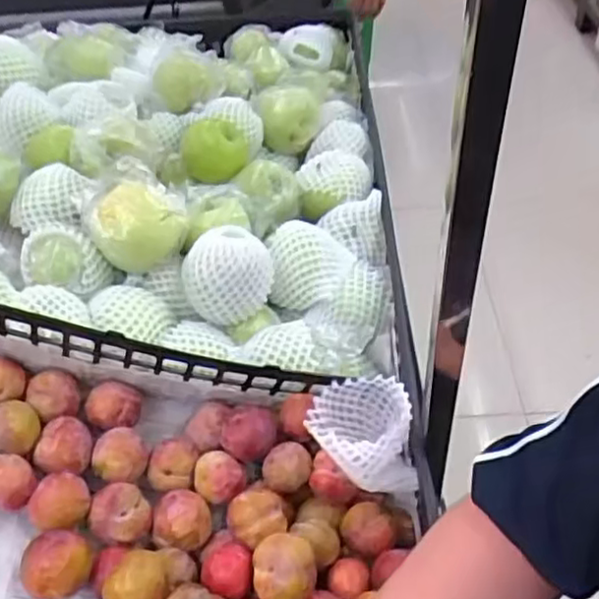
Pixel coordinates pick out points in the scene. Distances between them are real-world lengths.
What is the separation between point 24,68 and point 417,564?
30.76 inches

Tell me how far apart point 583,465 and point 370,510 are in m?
0.228

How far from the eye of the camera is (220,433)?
0.566 meters

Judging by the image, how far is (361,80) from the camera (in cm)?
109.4

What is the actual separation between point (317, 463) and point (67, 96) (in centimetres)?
53.0

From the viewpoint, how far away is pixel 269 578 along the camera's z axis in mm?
466

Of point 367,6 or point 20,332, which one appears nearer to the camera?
point 20,332

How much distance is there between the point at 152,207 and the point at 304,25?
521mm

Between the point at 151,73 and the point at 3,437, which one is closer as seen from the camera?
the point at 3,437

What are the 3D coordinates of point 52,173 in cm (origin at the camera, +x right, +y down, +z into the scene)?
(-24.2, -12.4, 67.4)

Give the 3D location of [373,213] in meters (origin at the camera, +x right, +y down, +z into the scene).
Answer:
(0.081, -0.094, 0.759)

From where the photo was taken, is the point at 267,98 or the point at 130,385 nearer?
the point at 130,385

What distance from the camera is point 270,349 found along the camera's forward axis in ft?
1.997

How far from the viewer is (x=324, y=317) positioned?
0.670 m

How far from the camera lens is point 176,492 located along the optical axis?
534 mm

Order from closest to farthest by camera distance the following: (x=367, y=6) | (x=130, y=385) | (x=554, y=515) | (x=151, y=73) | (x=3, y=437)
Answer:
(x=554, y=515), (x=3, y=437), (x=130, y=385), (x=151, y=73), (x=367, y=6)

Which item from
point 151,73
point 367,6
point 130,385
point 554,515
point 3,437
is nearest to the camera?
point 554,515

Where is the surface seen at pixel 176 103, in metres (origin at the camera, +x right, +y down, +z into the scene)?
(-0.155, -0.247, 0.870)

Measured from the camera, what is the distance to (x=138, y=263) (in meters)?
0.650

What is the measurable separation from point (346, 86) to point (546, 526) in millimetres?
787

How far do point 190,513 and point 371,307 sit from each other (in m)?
0.271

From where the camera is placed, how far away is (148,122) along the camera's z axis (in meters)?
0.828

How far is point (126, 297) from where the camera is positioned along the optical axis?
0.630 meters
